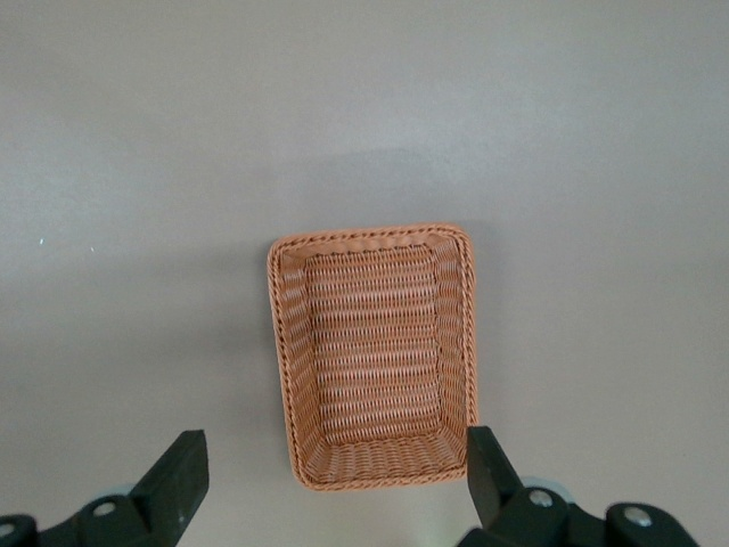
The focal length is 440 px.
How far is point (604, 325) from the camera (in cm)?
59.4
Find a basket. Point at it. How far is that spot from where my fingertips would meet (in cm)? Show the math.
Where the fingertips would meet: pixel (338, 435), depth ≈ 16.4 cm
Basket: pixel (373, 304), depth ≈ 58.0 cm
Ahead = object depth − fingertip depth = 58.0 − 16.4 = 41.6 cm
Right of the fingertips ≈ 1.8 cm
Down from the fingertips ≈ -2.1 cm
Distance = √(ahead² + right² + down²) = √(41.6² + 1.8² + (-2.1)²) = 41.7 cm
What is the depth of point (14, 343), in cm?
58.7
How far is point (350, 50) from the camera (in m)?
0.525
